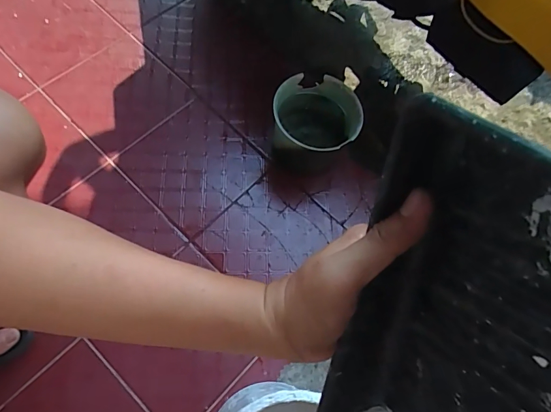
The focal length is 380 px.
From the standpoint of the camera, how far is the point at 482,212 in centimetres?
17.6

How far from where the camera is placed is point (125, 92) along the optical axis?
73.5 cm

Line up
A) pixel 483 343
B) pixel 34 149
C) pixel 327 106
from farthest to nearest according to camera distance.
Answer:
pixel 327 106
pixel 34 149
pixel 483 343

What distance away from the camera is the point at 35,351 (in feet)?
1.739

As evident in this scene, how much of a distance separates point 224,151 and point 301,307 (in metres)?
0.508

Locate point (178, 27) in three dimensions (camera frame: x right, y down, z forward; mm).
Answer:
(-204, -376, 807)

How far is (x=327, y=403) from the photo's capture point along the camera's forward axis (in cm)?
29.5

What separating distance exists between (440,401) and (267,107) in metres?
0.592

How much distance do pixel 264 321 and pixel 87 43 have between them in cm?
78.4

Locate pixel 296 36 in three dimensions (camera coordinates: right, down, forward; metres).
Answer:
(0.043, -0.341, 0.769)

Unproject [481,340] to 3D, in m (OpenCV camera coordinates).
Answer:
(0.102, 0.067, 0.190)

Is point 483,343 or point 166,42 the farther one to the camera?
point 166,42

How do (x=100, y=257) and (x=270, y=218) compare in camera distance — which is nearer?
(x=100, y=257)

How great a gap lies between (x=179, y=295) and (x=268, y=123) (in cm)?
51.1

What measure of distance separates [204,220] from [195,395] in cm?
26.5

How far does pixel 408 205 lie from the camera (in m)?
0.192

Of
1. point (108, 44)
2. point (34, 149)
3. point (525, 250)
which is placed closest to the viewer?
point (525, 250)

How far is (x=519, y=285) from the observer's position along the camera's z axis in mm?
163

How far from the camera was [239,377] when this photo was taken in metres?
0.554

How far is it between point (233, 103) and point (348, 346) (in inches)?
22.67

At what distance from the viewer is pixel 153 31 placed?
2.634 feet

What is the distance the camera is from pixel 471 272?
0.188 m

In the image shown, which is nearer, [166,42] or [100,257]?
[100,257]
